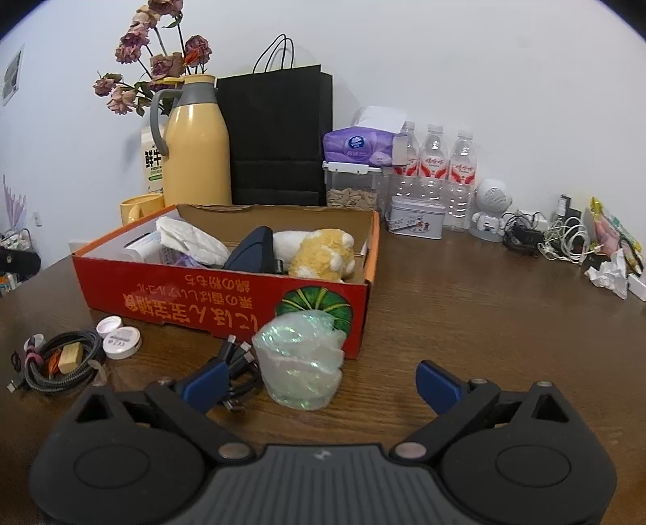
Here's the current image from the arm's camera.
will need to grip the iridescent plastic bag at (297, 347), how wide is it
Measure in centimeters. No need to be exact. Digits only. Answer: 5
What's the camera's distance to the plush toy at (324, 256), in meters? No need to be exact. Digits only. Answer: 0.30
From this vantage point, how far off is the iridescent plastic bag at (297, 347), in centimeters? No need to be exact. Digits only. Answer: 17
